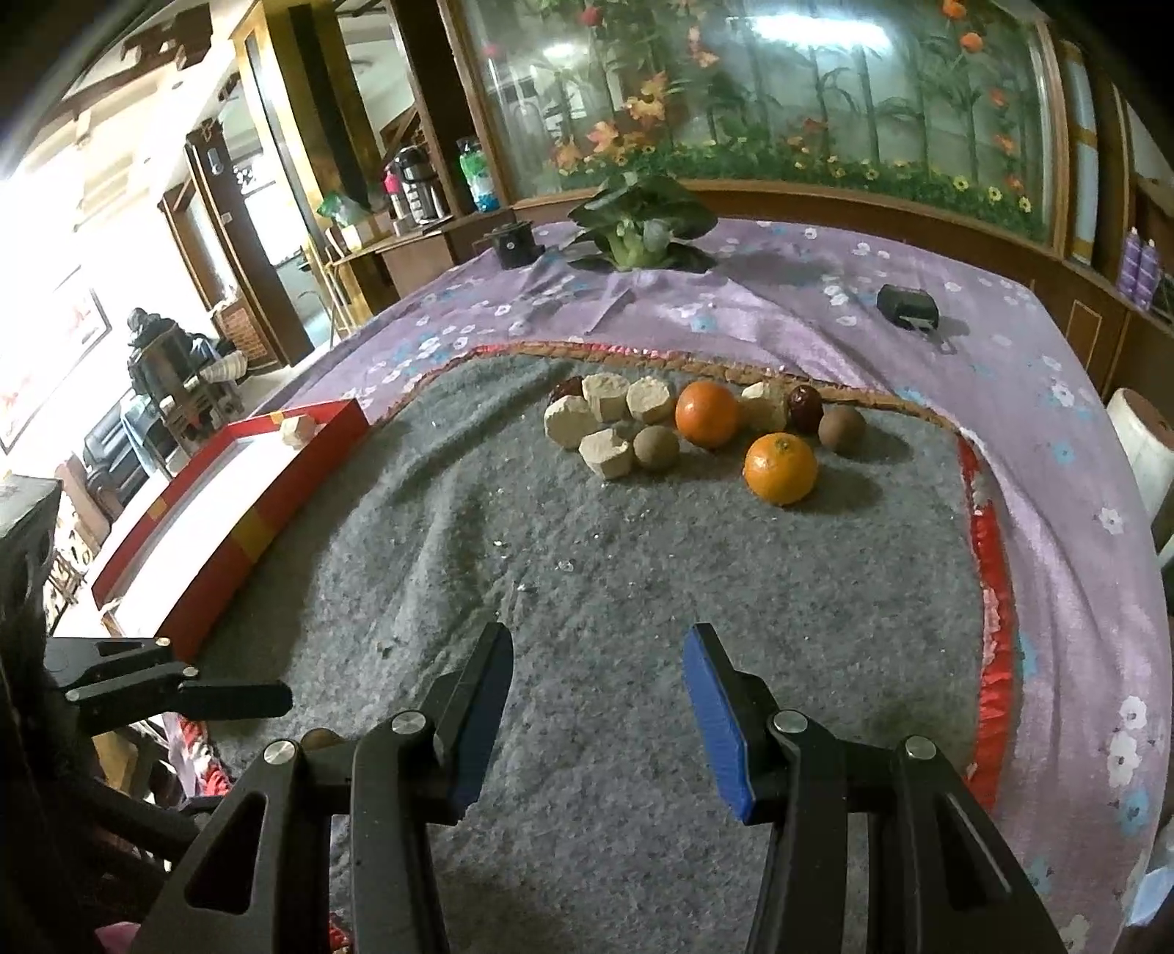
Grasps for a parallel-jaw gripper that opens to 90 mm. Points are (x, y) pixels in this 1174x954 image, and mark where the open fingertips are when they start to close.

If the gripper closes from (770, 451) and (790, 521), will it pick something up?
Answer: Yes

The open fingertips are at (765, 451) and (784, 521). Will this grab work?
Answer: Yes

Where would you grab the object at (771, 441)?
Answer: [[708, 486], [842, 470]]

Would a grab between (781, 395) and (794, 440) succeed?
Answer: Yes

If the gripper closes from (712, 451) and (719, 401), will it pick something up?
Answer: Yes

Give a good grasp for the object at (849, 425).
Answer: [[671, 406], [774, 436]]

